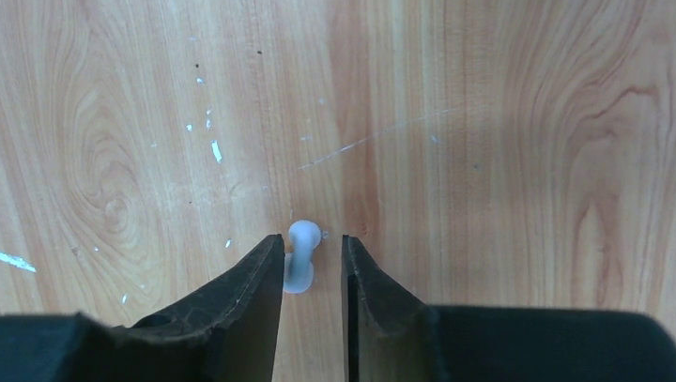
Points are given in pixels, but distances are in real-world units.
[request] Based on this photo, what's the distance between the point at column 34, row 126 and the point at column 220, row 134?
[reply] 2.9 inches
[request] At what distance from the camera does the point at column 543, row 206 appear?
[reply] 6.4 inches
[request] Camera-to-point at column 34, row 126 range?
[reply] 6.0 inches
